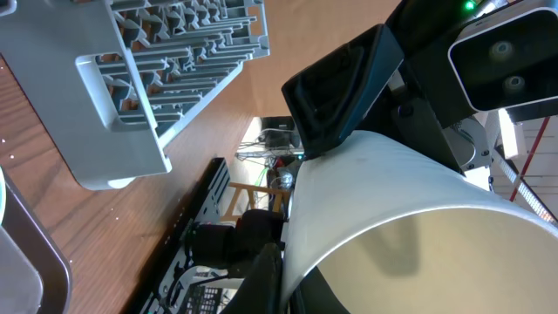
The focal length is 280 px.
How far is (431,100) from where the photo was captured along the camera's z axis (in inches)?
6.39

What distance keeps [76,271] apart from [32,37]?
0.696ft

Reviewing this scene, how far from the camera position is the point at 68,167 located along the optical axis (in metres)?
0.268

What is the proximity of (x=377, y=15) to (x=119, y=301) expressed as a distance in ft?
2.587

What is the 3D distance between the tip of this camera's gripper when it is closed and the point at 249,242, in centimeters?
31.4

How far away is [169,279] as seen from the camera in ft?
1.306

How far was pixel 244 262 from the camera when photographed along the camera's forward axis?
39.5cm

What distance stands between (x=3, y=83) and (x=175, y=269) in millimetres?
303

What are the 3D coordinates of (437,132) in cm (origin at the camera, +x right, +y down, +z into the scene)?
(8.6, -1.4, 15.5)

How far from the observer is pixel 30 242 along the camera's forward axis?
22.9cm

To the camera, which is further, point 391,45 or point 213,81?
point 213,81

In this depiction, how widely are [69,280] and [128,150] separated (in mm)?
131

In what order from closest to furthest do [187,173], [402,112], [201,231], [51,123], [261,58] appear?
1. [402,112]
2. [51,123]
3. [201,231]
4. [187,173]
5. [261,58]

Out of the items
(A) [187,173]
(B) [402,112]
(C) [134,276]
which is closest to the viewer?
(B) [402,112]

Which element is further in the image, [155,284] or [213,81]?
[213,81]

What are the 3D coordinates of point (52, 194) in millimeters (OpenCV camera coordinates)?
(-206, 33, 253)

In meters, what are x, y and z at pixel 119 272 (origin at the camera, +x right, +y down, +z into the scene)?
(-0.190, 0.136, 0.330)

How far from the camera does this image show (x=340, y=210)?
0.070 meters

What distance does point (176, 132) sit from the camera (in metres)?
0.310

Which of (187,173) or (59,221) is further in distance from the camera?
(187,173)

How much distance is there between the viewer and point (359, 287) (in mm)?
119

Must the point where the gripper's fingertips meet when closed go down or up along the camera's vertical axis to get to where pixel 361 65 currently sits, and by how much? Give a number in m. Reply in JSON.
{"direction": "up", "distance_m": 0.074}

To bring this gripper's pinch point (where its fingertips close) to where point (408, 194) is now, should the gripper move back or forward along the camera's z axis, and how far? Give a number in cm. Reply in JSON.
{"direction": "back", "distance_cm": 3.2}

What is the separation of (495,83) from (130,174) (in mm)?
285

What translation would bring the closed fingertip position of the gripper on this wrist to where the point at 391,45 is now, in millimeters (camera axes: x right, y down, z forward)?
(54, -87, 38)

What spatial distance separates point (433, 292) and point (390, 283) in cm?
1.7

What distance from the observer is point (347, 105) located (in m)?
0.122
